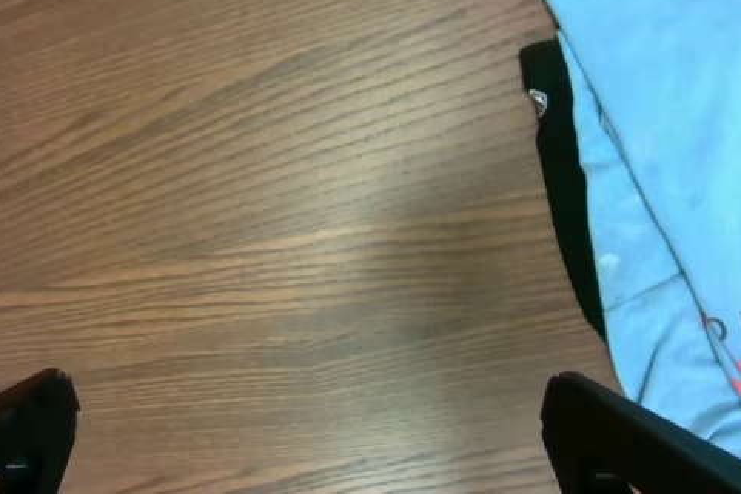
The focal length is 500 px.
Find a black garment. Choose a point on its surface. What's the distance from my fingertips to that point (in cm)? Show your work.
Where the fingertips would meet: at (306, 398), depth ≈ 9.5 cm
Black garment: at (539, 56), depth ≈ 29.0 cm
Forward = object depth - fingertip depth = 29.0 - 9.5 = 19.5 cm
Right of the fingertips ≈ 13.6 cm
Down from the fingertips ≈ -12.8 cm
Distance = sqrt(forward^2 + right^2 + down^2) = sqrt(19.5^2 + 13.6^2 + (-12.8)^2) = 27.0 cm
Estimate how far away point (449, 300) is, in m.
0.32
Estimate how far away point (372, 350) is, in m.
0.34
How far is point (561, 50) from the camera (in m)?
0.29
